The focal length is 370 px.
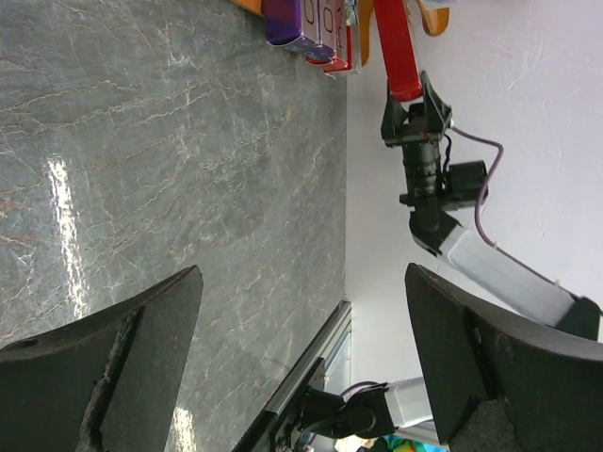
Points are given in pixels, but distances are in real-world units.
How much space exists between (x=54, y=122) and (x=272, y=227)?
28.3cm

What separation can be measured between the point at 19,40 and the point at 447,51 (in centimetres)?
65.6

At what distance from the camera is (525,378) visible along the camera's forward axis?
0.067m

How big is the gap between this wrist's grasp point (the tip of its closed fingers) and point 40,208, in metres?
0.156

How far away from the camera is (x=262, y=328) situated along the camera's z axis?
45.6 centimetres

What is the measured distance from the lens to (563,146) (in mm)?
637

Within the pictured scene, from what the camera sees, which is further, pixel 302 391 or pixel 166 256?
pixel 302 391

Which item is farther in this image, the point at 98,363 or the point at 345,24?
the point at 345,24

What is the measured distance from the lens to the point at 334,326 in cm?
73.5

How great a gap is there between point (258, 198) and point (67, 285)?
0.233m

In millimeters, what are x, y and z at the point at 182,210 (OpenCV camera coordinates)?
(-103, -14, 306)

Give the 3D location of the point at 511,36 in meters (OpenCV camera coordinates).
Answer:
(0.347, -0.325, 0.621)

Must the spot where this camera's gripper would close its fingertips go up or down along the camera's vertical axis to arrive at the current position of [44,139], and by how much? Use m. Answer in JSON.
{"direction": "up", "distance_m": 0.066}

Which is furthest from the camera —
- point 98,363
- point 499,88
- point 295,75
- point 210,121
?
point 499,88

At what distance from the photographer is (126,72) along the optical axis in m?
0.244

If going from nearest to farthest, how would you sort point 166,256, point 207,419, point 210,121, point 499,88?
point 166,256 < point 210,121 < point 207,419 < point 499,88

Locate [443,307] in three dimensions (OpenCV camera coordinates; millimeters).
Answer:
(40, 23, 107)

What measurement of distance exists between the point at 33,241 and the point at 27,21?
0.374 ft

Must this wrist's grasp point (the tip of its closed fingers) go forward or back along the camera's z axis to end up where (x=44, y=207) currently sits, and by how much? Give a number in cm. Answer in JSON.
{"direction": "forward", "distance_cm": 5.3}

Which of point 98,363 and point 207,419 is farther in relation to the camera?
point 207,419

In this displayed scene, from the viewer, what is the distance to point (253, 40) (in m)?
0.385

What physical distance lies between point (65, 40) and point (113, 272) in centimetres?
14.2

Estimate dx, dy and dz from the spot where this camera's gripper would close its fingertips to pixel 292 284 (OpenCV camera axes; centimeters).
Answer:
(-1.9, 6.5, 38.7)

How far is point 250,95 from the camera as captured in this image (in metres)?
0.388

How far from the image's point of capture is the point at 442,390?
10.9cm

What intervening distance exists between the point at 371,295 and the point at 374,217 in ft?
0.594

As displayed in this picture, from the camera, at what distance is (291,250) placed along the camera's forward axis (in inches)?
20.58
